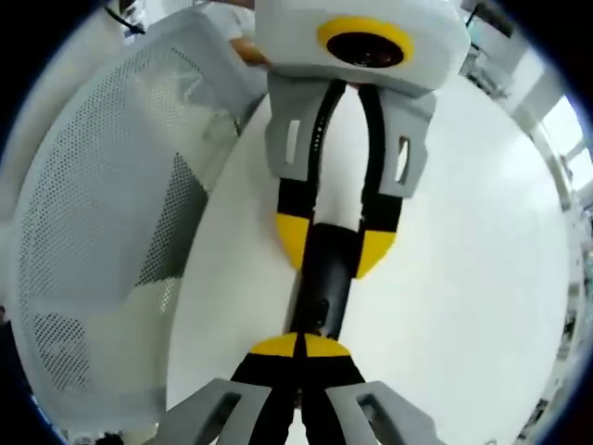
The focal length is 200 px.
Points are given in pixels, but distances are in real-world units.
Can you measure the point at column 186, row 144 to the point at column 361, row 343? No need to be exact. 1110 millimeters
Depth reading at the point at column 396, row 240? No need to be exact. 158 millimeters
Determine whether the point at column 167, row 114 is positioned farther from the camera than the point at column 424, row 112. (yes/no) yes
From where this photo was taken, how far away is the point at column 359, row 125? No need to be exact. 188 millimeters
Checking: how far is the point at column 233, row 260 from my camera right now? No need to be exact. 153 millimeters
Find the depth of the point at column 186, row 144. No need to be exact. 833 millimeters
